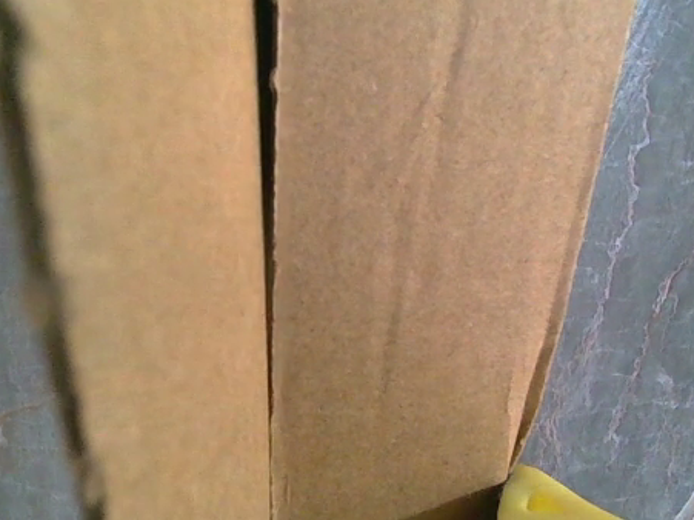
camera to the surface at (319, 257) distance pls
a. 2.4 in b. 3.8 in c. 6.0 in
a
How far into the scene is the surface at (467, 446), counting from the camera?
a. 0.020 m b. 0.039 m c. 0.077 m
c
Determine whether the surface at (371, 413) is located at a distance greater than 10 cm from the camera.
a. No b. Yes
a
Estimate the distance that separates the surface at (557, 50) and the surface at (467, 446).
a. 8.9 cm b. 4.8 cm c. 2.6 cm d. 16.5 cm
b
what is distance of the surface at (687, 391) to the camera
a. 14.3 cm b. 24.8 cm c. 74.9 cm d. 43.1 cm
b
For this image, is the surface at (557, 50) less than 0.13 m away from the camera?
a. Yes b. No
a
